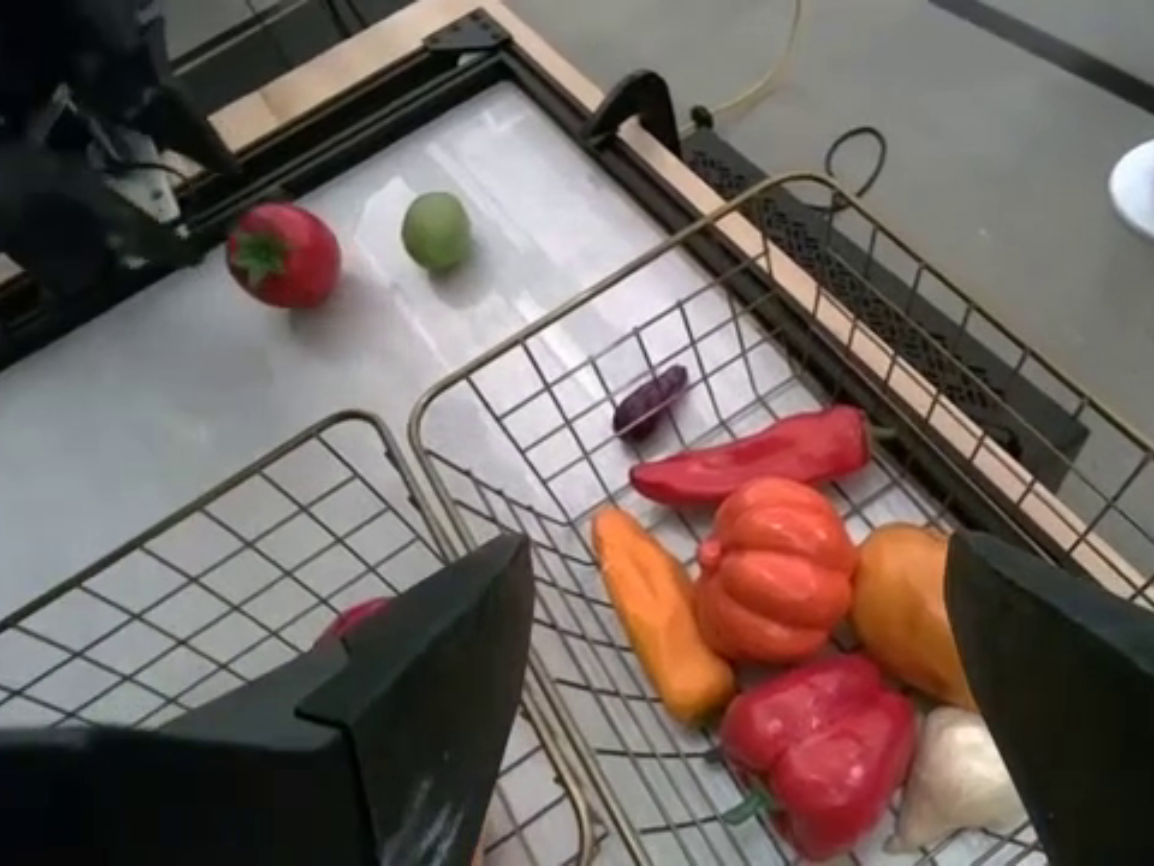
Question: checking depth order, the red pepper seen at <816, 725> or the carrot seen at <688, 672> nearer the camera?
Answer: the red pepper

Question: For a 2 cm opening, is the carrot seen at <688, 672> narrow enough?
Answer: no

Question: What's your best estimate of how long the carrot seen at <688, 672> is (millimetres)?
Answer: 116 mm

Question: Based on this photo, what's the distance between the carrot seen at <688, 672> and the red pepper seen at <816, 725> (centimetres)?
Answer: 6.8 cm

